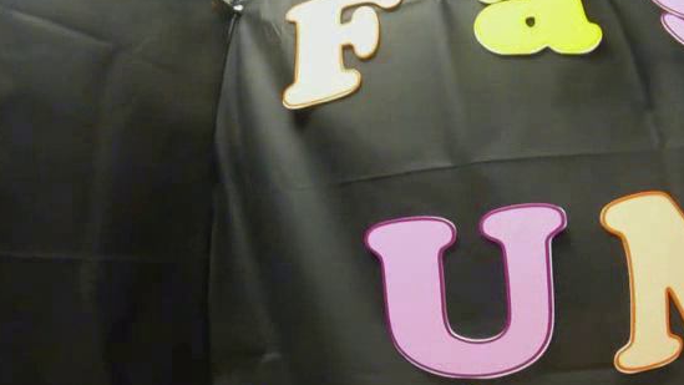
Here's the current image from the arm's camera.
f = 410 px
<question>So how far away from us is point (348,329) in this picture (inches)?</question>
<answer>23.4 in</answer>
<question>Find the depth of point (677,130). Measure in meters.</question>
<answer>0.427 m</answer>
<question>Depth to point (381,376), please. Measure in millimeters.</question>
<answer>556 mm</answer>
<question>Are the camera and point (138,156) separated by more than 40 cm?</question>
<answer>yes</answer>
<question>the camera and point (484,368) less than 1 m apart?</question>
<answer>yes</answer>
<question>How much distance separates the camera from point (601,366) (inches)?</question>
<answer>16.4 in</answer>
